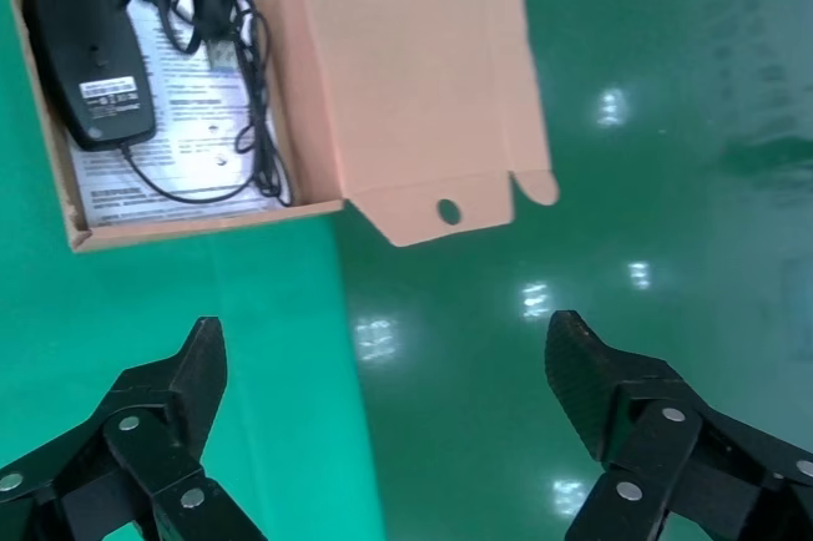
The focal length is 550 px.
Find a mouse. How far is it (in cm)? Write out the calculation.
Pixel: (81, 31)
Endpoints: (42, 82), (143, 55)
Apparent size = √((143 − 42)² + (82 − 55)²) = 105 px
Real size ≈ 6.3 cm
Distance = focal length × real size / apparent size = 550 × 6.3 / 105 = 33.0 cm
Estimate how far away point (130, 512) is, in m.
0.10
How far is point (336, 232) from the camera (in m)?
0.46
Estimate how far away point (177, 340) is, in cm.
37.5
